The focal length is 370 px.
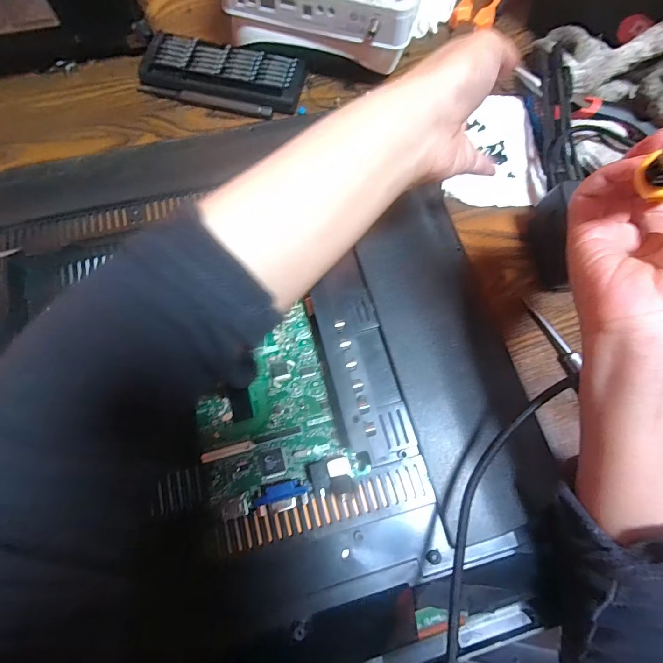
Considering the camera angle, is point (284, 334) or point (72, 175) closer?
point (284, 334)

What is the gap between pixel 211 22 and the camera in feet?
1.259

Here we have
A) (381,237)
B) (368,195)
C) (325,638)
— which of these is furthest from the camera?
(381,237)

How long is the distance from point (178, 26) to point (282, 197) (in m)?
0.361

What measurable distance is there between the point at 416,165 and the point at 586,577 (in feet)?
0.771

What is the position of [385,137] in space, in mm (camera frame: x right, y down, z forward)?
(25, -90, 171)

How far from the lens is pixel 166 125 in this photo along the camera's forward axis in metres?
0.358

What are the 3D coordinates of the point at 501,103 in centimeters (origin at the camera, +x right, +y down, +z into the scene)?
(17.2, -22.9, 37.3)

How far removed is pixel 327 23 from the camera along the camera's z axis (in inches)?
12.81

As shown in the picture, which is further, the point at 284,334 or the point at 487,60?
the point at 284,334

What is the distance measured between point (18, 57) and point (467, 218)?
0.439m

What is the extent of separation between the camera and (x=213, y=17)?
38.7cm

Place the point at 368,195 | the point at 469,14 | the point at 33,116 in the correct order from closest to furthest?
the point at 368,195
the point at 33,116
the point at 469,14

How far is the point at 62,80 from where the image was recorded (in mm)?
363

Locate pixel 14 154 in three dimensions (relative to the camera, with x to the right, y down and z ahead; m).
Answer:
(-0.293, -0.164, 0.342)

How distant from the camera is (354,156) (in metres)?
0.169

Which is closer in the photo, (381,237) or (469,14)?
(381,237)

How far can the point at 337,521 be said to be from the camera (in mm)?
225

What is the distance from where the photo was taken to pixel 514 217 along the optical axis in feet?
1.106

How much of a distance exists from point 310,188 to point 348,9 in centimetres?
25.8

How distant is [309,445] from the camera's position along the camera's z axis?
0.758 ft

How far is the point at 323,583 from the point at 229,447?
0.315ft

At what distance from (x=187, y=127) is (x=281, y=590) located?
15.40 inches
